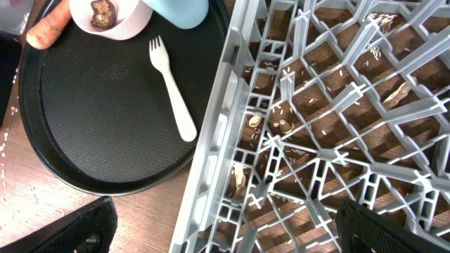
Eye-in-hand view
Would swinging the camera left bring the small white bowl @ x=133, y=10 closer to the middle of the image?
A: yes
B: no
A: yes

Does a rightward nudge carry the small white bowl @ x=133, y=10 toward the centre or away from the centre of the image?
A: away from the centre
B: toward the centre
B: toward the centre

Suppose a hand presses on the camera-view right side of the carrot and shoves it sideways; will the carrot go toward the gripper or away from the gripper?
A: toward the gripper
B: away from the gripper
B: away from the gripper

